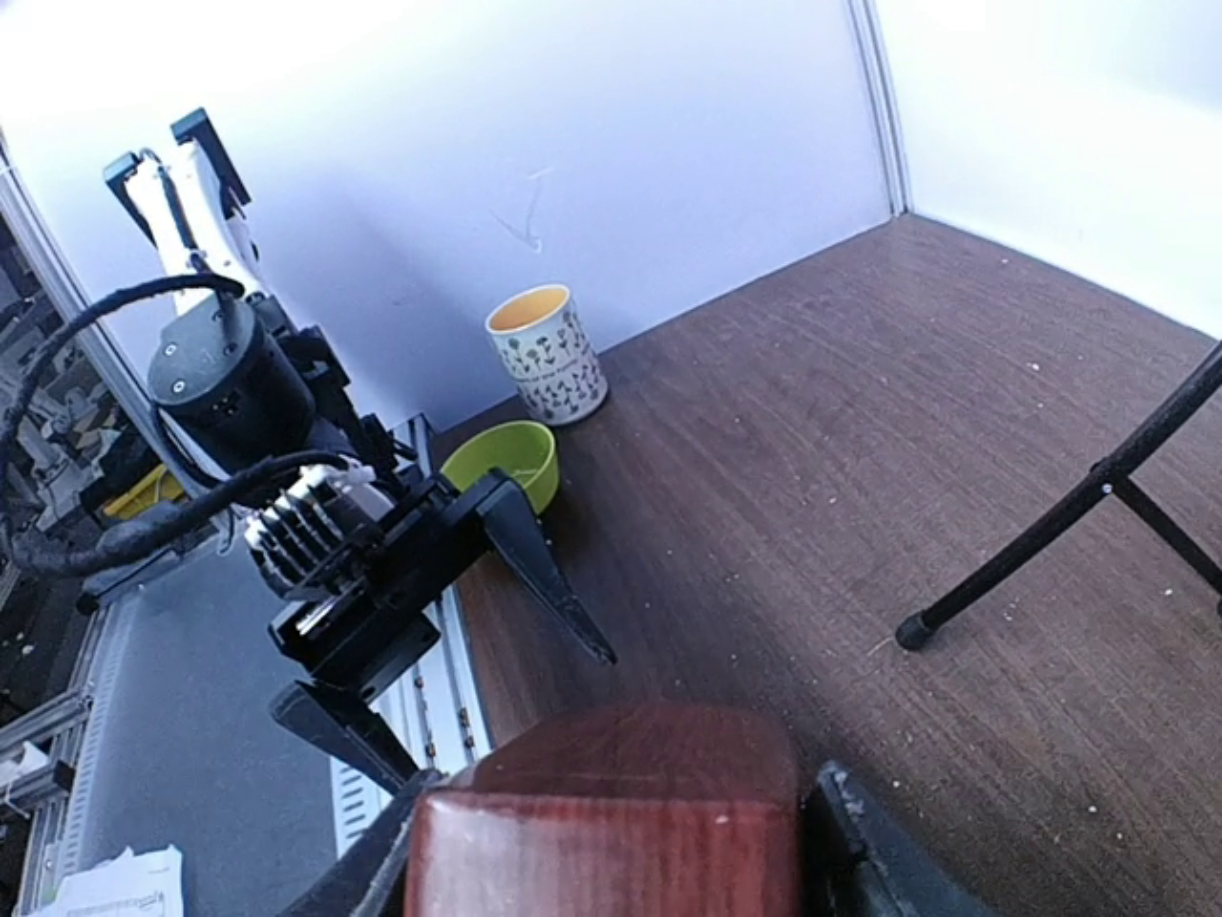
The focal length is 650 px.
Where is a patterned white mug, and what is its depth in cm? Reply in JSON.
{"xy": [537, 333], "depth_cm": 58.3}
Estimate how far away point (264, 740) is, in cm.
44.2
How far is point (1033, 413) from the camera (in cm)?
44.9
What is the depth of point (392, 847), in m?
0.07
